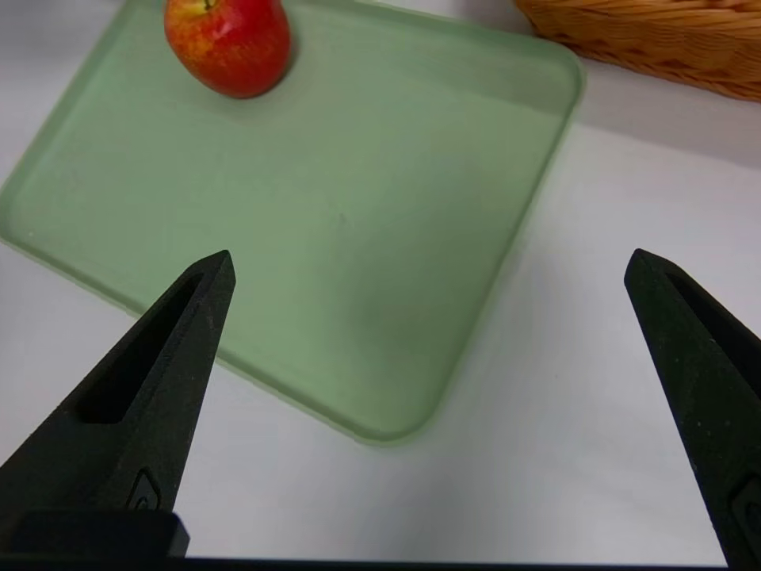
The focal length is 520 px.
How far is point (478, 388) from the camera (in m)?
0.28
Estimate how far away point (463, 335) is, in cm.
29.2
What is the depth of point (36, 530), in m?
0.06
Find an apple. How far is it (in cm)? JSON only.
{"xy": [230, 34], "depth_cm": 31.9}
